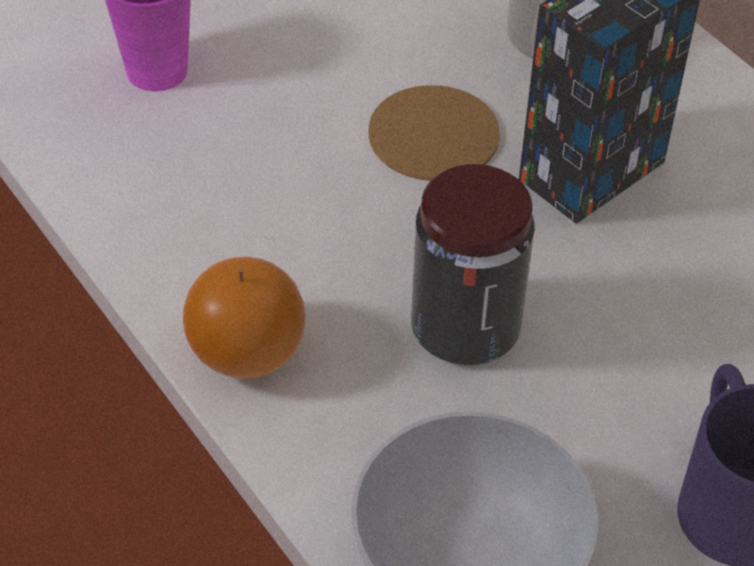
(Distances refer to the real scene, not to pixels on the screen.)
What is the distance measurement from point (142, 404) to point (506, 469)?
1043mm

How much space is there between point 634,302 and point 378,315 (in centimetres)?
17.8

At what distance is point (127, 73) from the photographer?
122.8cm

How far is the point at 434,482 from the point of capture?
0.99 metres

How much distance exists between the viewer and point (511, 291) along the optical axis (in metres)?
1.01

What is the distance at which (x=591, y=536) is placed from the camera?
922mm

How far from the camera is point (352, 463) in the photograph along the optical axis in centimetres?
101.1

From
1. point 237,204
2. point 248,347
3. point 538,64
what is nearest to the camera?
point 248,347

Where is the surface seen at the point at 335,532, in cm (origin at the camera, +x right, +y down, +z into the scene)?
(-2.6, 15.3, 97.8)

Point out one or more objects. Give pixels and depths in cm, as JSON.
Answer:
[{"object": "jar", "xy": [471, 263], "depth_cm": 98.1}, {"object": "mug", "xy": [713, 487], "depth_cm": 92.6}]

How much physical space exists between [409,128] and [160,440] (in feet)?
2.75

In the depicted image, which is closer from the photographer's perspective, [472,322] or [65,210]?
[472,322]

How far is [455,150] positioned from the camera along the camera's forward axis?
3.895 feet

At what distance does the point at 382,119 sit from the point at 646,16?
9.65 inches

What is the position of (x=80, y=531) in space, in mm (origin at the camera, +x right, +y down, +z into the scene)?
(-343, 287, 1844)

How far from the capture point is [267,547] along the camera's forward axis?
6.016 feet

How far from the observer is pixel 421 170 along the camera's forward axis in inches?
46.20

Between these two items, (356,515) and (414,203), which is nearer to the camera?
(356,515)
